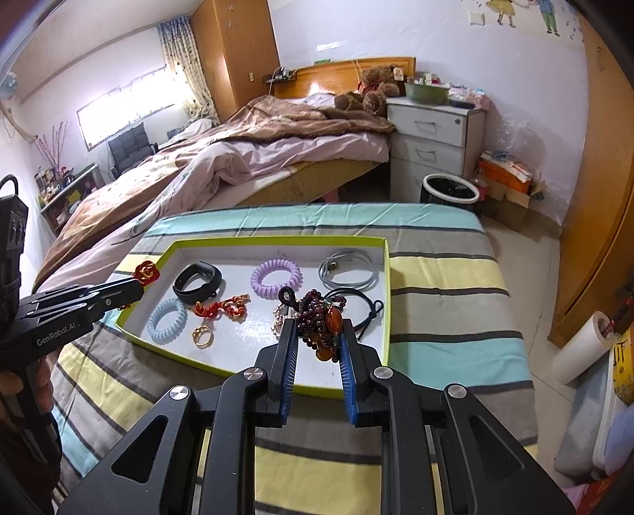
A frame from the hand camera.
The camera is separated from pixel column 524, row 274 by 78.0 cm.
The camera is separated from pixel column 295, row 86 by 174.6 cm.
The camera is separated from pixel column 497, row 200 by 96.9 cm.
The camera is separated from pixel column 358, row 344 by 9.4 cm.
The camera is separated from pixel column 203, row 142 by 142.4 cm.
